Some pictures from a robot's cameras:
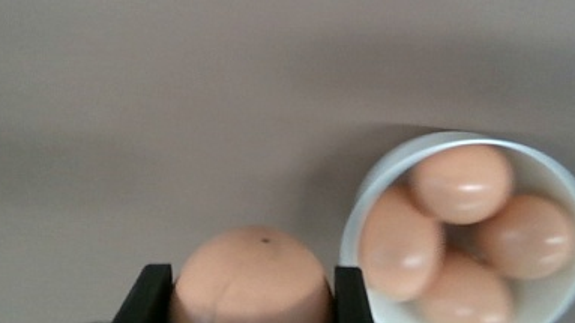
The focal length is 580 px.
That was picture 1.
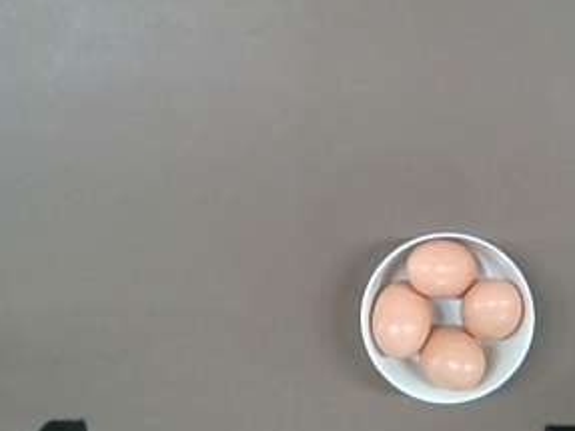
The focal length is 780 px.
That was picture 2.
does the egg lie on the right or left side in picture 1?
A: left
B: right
B
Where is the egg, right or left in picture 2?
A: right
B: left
A
